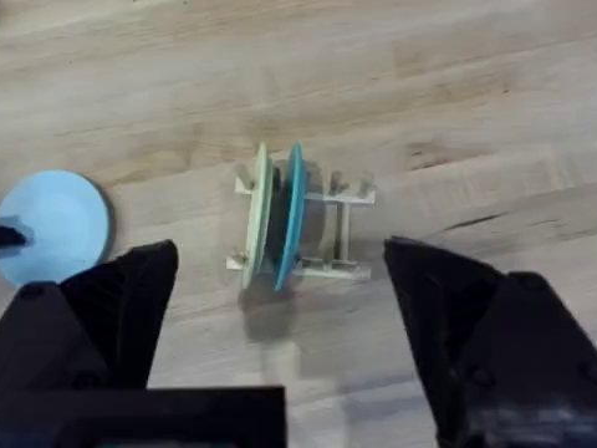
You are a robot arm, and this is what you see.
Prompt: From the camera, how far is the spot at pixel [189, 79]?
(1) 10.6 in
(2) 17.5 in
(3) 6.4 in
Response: 2

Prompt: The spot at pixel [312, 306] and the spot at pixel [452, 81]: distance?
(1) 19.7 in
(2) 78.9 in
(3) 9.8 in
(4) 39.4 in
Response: 3

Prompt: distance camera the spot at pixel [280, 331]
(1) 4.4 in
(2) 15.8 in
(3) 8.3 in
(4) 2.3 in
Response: 2

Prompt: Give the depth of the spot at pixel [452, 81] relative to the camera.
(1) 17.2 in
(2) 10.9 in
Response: 1

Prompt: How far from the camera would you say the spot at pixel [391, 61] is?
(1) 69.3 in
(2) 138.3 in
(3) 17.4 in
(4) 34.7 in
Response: 3

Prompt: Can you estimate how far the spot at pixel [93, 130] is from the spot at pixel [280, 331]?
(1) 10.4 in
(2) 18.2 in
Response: 1

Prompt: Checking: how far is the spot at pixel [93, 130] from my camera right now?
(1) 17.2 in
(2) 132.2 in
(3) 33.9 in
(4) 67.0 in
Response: 1

